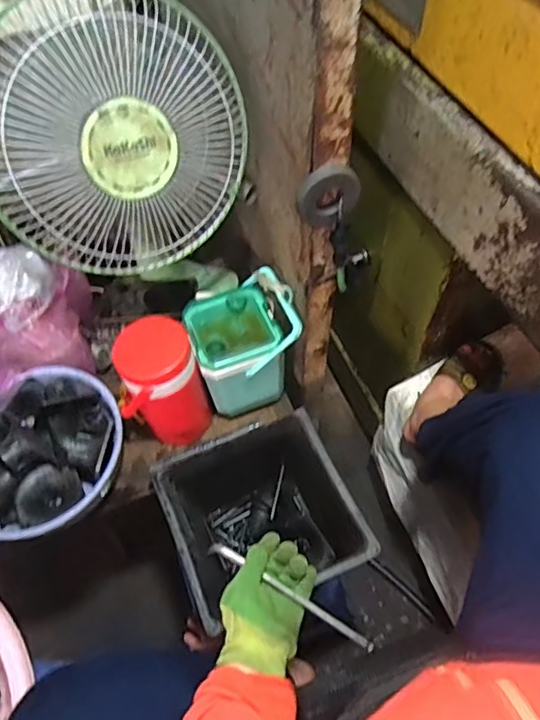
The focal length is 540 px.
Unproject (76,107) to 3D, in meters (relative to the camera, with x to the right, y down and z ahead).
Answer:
(-0.225, -0.293, 0.627)

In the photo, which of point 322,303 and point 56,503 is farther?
point 56,503

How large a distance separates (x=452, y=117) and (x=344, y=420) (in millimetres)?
854

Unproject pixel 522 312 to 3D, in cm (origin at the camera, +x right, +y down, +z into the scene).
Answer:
(29.4, -5.5, 62.9)

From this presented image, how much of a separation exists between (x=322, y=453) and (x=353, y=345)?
19.79 inches

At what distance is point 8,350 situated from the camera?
2.751 ft

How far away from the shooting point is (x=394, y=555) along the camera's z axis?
1163 mm

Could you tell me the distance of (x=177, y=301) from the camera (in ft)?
3.601

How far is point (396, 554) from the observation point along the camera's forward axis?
1.159 meters

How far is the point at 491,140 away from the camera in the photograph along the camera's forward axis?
2.026ft

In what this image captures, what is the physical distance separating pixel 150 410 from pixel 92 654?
0.618m

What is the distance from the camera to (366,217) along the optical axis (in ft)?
3.129

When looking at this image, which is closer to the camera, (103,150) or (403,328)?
(103,150)

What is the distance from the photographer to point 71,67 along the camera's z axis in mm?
605

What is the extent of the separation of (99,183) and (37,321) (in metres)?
0.284

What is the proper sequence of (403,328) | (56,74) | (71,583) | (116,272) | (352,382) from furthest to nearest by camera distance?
(352,382), (71,583), (403,328), (116,272), (56,74)

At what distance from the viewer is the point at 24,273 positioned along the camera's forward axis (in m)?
0.773

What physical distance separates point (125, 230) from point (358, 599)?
0.886 m

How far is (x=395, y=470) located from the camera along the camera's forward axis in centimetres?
103.9

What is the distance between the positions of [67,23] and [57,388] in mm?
497

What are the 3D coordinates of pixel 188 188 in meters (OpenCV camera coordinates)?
(-0.115, -0.242, 0.763)

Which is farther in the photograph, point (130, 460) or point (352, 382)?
point (352, 382)

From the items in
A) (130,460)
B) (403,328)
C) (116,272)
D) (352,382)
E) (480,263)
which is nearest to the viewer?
(480,263)
